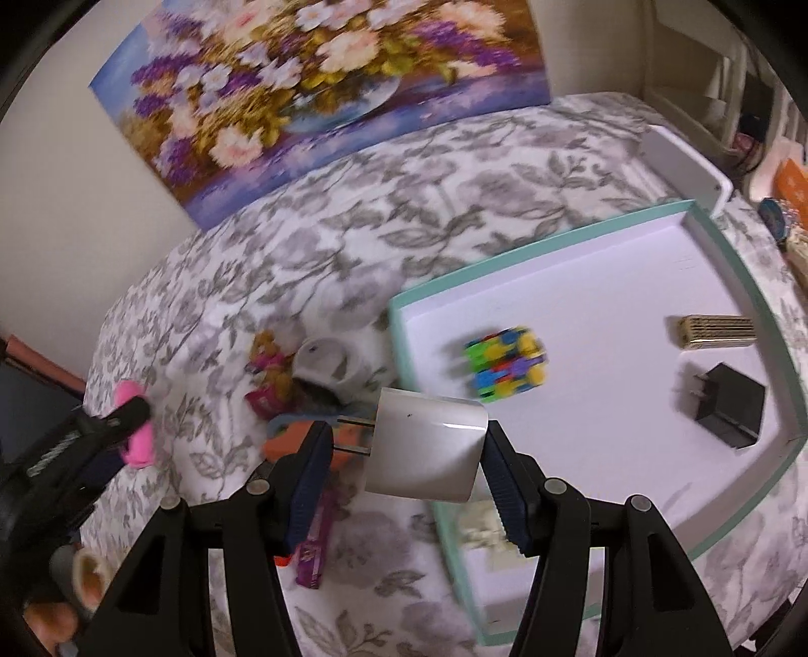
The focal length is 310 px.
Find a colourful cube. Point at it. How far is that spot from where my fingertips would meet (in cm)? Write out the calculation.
Where the fingertips would meet: pixel (405, 432), depth: about 12.9 cm
Colourful cube: pixel (506, 361), depth: about 16.2 cm
Ahead = object depth - fingertip depth = 16.2 - 12.9 = 3.3 cm
Right of the fingertips: about 5.5 cm
Down from the fingertips: about -2.9 cm
Total distance = sqrt(ahead^2 + right^2 + down^2) = sqrt(3.3^2 + 5.5^2 + (-2.9)^2) = 7.0 cm
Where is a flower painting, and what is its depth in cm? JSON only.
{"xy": [248, 105], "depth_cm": 27.7}
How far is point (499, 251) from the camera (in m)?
0.227
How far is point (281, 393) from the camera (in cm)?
21.2
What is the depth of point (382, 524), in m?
0.181
